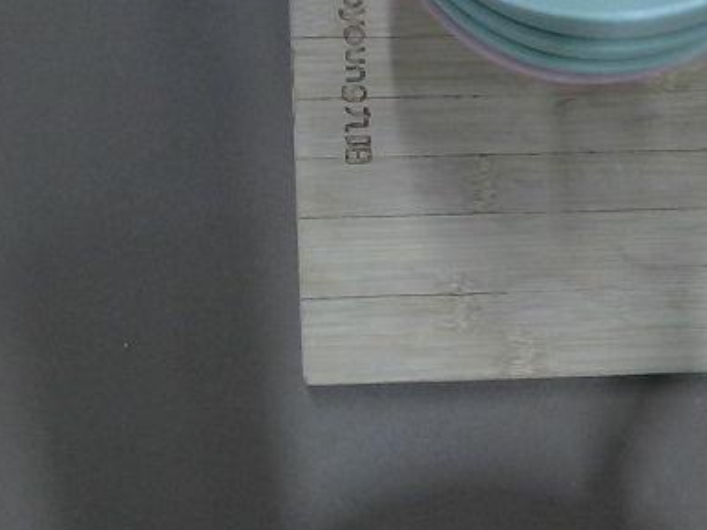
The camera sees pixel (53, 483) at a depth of 0.34 meters.
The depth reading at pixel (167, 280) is 0.34 meters.
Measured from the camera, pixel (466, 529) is 0.33 meters away.
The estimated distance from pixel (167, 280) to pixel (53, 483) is 0.09 meters.
